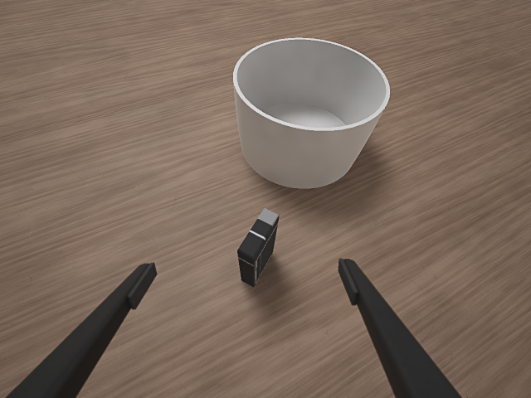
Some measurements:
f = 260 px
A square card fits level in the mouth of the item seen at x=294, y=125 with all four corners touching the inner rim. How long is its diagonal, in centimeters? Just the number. 11
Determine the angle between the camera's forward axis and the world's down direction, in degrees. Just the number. 33
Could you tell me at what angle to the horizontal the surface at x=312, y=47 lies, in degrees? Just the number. 90
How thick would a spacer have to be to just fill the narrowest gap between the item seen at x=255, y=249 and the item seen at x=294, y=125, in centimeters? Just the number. 6
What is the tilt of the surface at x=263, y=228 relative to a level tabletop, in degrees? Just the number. 1
